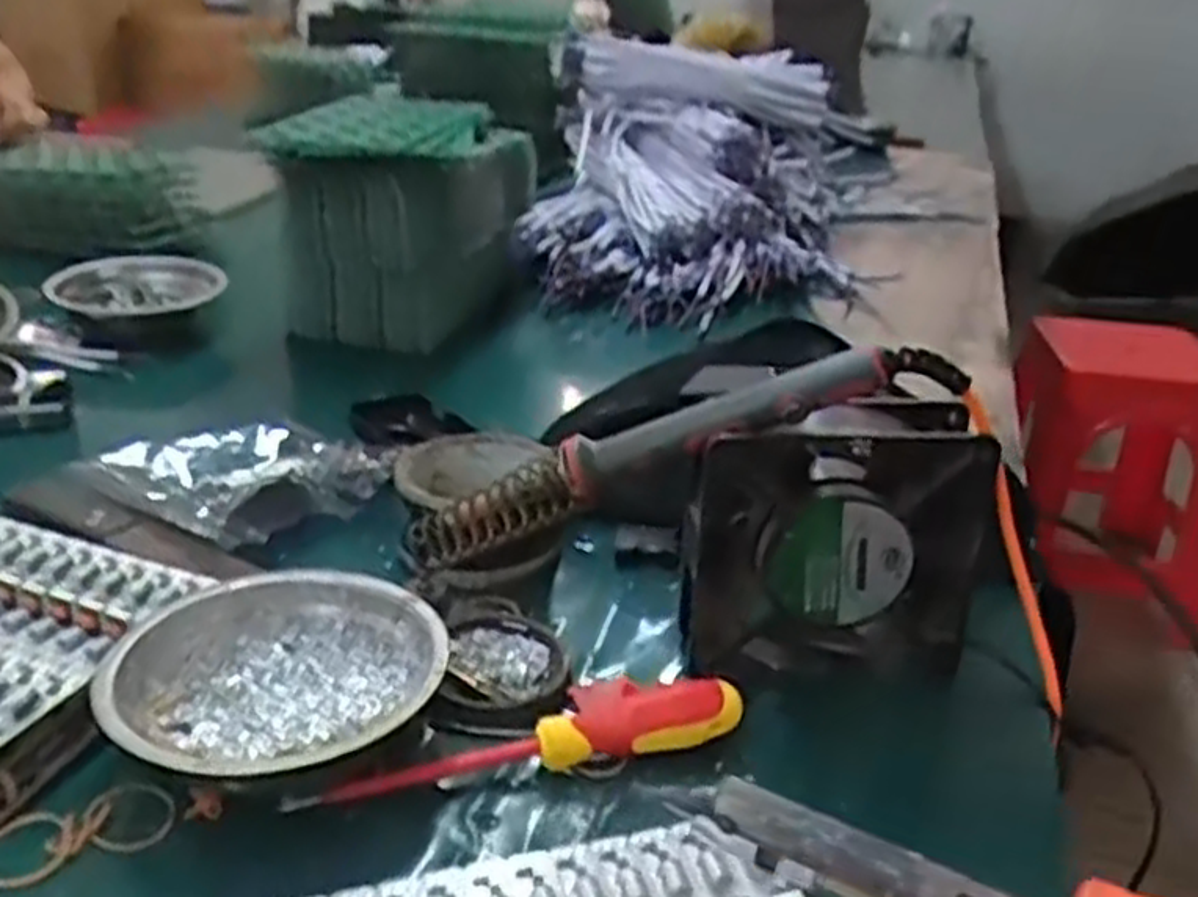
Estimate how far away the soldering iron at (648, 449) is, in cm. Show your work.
Edge pixels: (407, 547), (888, 349)
Actual size across the view ≈ 23.1 cm
Apparent size = √((888 - 407)² + (547 - 349)²) = 520 px
Focal length ≈ 1080 px
Distance from the camera = focal length · actual size / apparent size = 1080 · 23.1 / 520 = 48.0 cm
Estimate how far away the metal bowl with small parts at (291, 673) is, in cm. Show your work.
Edge pixels: (90, 707), (449, 641)
Actual size across the view ≈ 14.9 cm
Apparent size = √((449 - 90)² + (707 - 641)²) = 365 px
Distance from the camera = focal length · actual size / apparent size = 1080 · 14.9 / 365 = 44.1 cm
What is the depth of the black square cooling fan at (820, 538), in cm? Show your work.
Edge pixels: (680, 544), (983, 544)
Actual size across the view ≈ 13.6 cm
Apparent size = 983 - 680 = 303 px
Distance from the camera = focal length · actual size / apparent size = 1080 · 13.6 / 303 = 48.5 cm
